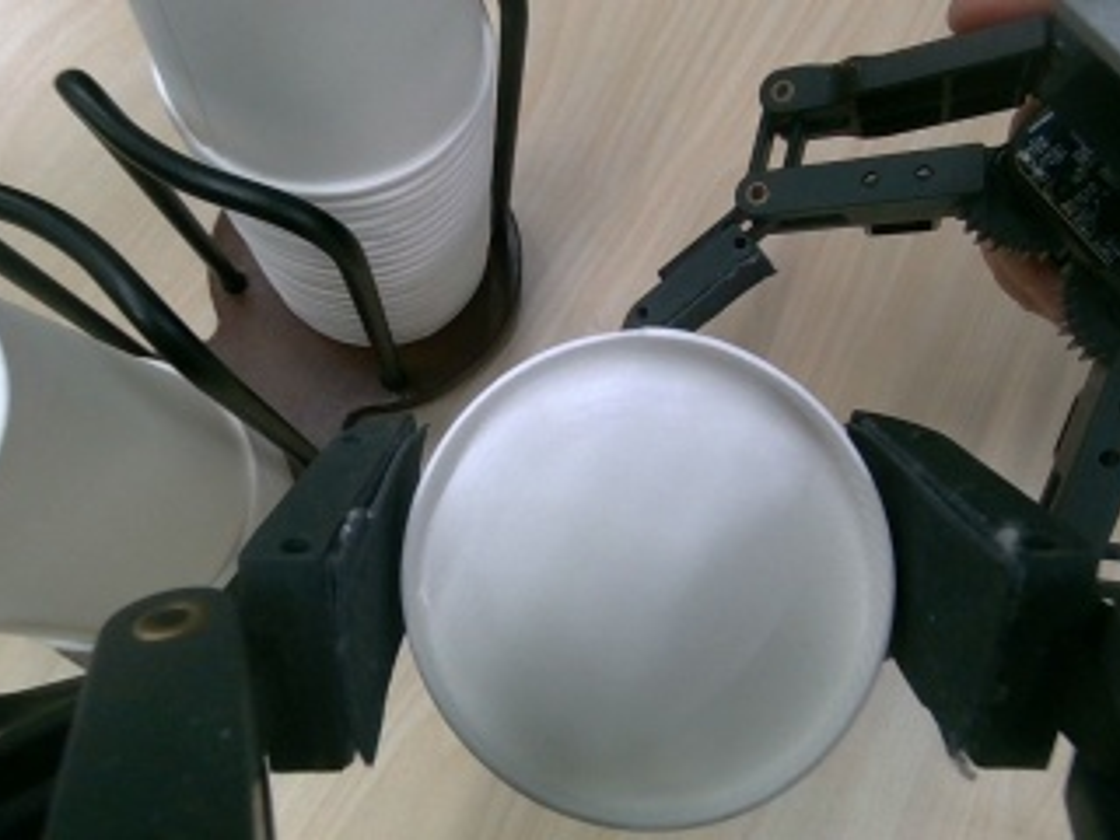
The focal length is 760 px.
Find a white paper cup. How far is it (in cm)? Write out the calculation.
Location: (649, 568)
Edges: (404, 581), (890, 581)
Size in the image = 890 - 404 = 486 px
Actual size ≈ 5.3 cm
Distance from the camera = focal length × actual size / size in the image = 760 × 5.3 / 486 = 8.3 cm
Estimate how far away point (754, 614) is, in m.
0.082
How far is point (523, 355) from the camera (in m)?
0.274
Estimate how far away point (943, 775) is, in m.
0.254
